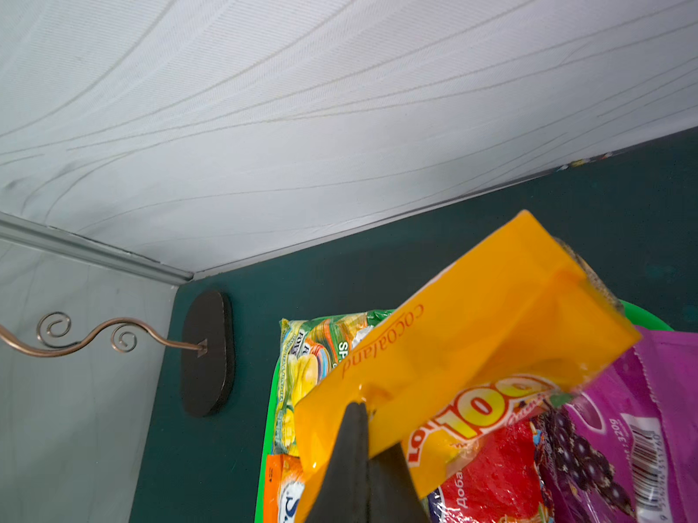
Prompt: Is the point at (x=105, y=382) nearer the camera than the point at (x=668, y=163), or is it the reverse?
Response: That would be the point at (x=668, y=163).

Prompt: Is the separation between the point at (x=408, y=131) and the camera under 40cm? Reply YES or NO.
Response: YES

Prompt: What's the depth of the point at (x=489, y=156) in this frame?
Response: It's about 34.5cm away.

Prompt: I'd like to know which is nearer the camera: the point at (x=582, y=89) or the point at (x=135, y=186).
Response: The point at (x=582, y=89) is nearer.

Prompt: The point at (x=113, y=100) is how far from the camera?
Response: Looks like 30.1cm.

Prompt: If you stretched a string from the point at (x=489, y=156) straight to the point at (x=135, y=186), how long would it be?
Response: Just about 48.4cm.

